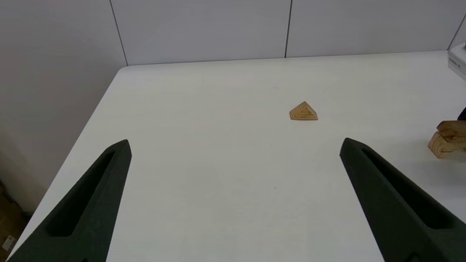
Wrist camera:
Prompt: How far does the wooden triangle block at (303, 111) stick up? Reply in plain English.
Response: In this pose, the height of the wooden triangle block at (303, 111) is 1.7 cm.

